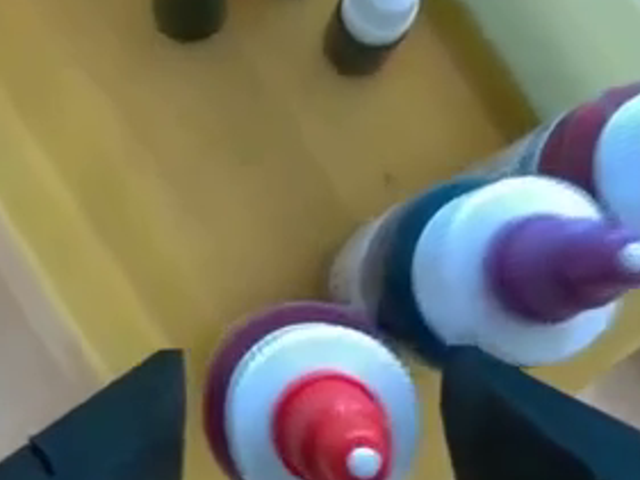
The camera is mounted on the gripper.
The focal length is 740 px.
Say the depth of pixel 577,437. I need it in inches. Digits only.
3
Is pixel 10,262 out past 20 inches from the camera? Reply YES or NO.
NO
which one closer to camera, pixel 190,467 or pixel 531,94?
pixel 190,467
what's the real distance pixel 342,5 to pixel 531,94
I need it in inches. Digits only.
2
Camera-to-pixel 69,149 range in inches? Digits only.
8
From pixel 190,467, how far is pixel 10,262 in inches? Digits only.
3
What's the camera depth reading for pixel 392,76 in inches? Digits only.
8
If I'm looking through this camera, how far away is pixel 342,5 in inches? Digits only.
7
